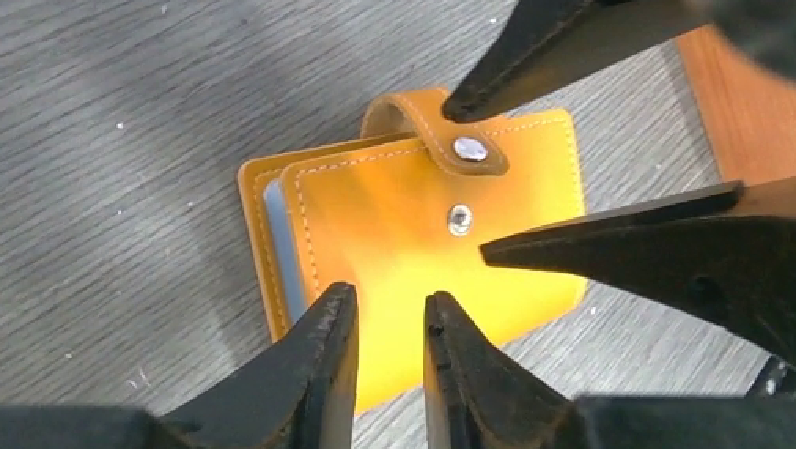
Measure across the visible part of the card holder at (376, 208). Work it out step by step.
Physical size ≈ 10.7 cm
Edge pixels: (264, 306), (576, 156)
Apparent size = √((576 - 264)² + (306 - 156)²) = 346 px
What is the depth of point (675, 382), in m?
0.31
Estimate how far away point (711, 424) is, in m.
0.03
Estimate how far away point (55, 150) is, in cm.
15.8
